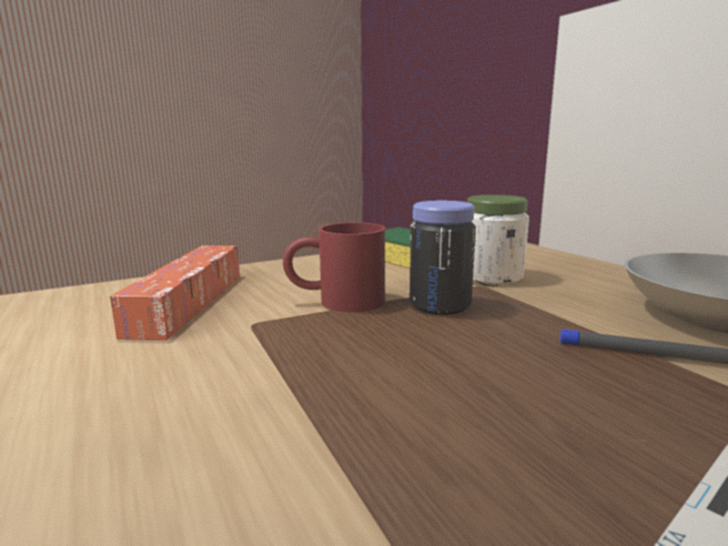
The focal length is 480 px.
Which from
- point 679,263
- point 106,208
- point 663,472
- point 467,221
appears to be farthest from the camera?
point 106,208

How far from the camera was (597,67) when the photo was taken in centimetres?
78.4

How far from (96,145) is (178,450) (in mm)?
2399

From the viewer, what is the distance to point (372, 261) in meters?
0.456

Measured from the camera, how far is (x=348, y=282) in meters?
0.454

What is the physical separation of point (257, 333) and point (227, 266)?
15.8cm

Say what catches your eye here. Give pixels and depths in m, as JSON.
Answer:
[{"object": "box", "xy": [174, 293], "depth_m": 0.416}, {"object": "jar", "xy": [442, 257], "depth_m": 0.432}, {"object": "mug", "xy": [345, 266], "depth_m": 0.451}]

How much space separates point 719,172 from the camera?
25.64 inches

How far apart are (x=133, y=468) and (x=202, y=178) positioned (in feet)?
8.542

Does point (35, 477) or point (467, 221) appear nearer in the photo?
point (35, 477)

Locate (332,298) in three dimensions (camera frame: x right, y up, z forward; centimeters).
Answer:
(-3.0, -2.4, 46.5)

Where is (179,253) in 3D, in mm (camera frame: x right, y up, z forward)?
(-1012, 107, 2638)

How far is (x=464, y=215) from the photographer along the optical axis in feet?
1.405

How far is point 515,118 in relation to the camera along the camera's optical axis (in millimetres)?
2660

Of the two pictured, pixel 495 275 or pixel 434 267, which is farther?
pixel 495 275

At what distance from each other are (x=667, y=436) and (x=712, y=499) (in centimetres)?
9.2

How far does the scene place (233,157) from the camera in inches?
108.95

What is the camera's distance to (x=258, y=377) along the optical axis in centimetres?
34.1
